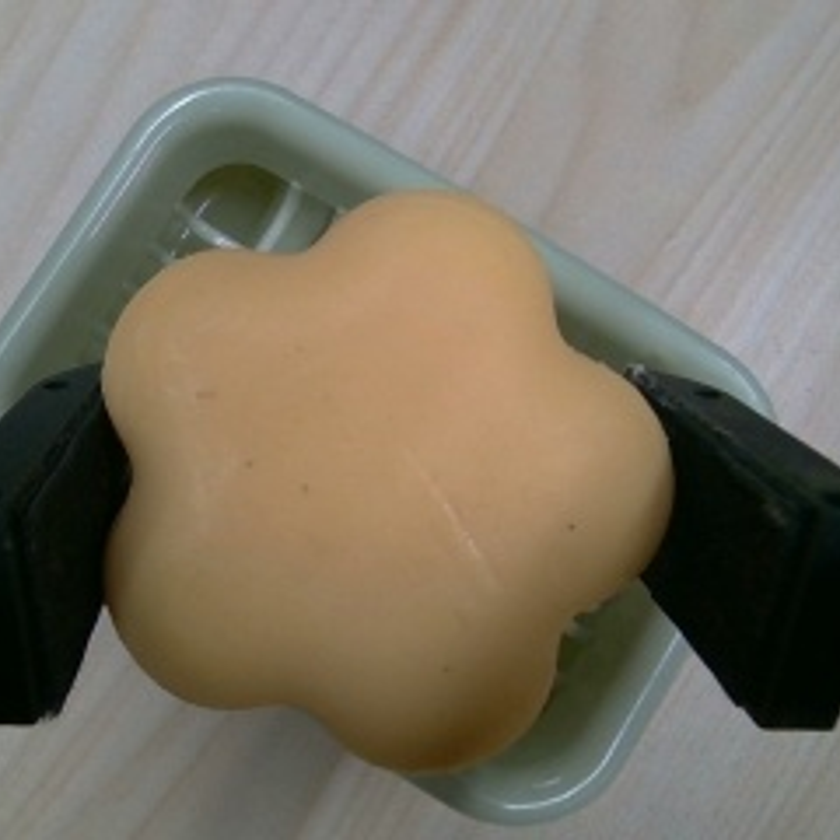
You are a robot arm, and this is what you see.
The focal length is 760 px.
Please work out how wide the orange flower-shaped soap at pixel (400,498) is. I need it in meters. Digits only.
0.057

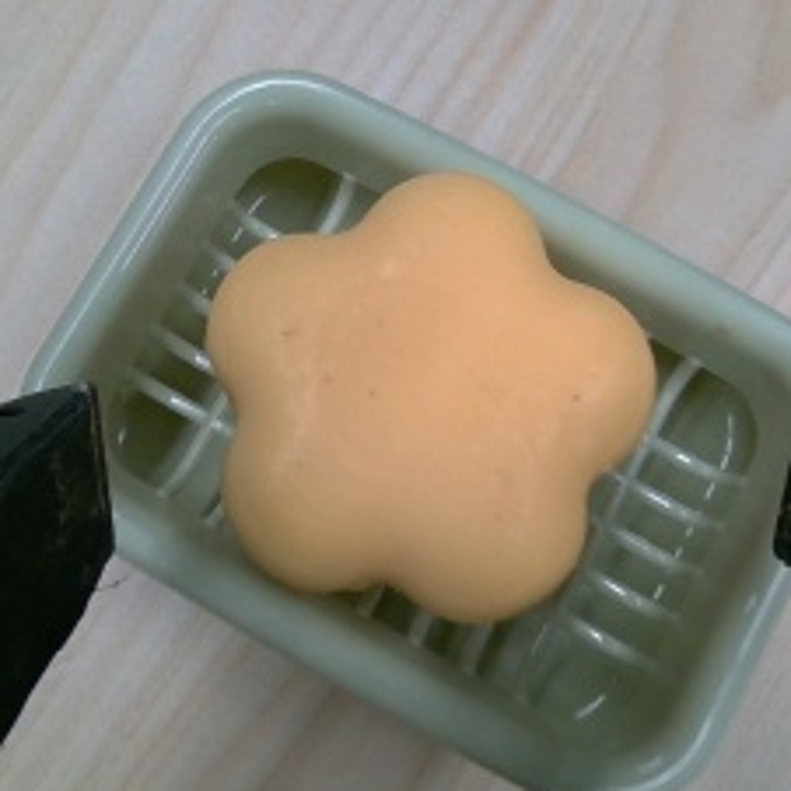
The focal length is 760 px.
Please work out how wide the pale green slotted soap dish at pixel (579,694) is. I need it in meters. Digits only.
0.087

